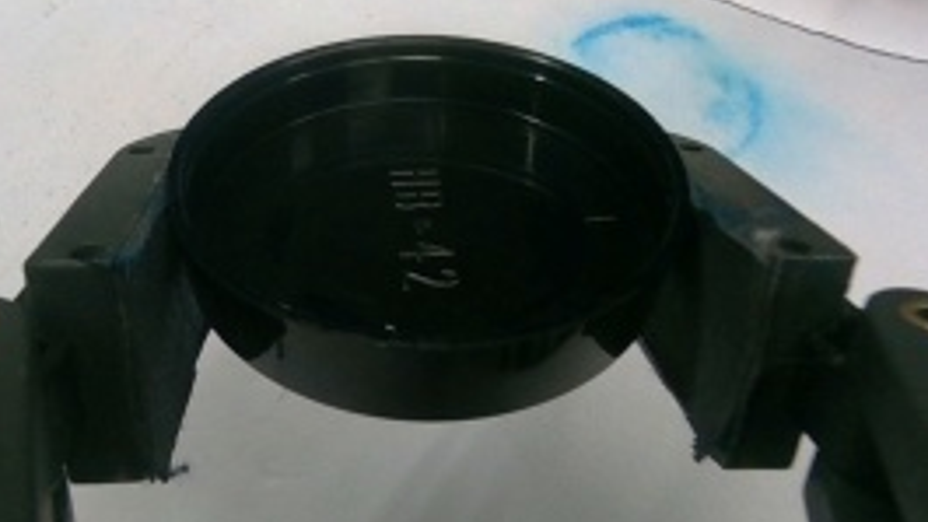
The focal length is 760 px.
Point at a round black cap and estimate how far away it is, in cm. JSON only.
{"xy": [425, 225], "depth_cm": 10.2}
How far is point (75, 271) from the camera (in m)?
0.072
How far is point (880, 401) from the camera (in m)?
0.065
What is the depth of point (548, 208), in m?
0.103
